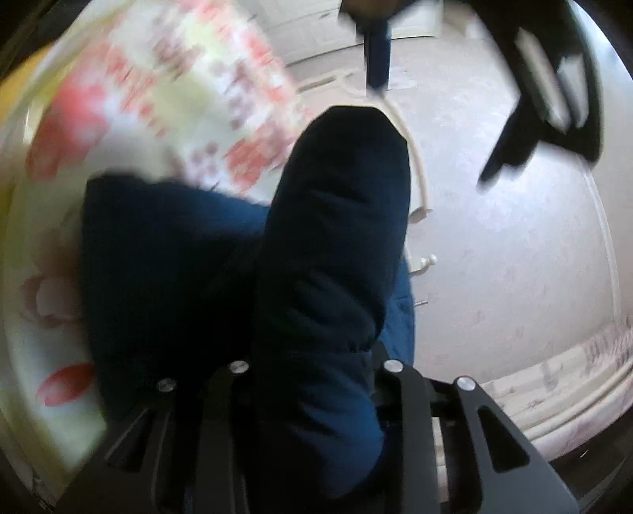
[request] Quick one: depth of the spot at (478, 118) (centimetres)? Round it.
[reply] about 120 centimetres
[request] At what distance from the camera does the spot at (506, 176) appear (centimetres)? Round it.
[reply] about 113 centimetres
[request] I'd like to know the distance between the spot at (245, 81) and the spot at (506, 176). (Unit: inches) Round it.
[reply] about 64 inches
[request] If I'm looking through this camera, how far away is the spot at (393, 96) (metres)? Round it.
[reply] about 1.39 metres
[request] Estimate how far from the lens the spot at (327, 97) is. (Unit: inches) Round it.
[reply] about 58 inches
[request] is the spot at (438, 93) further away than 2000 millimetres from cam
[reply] nope
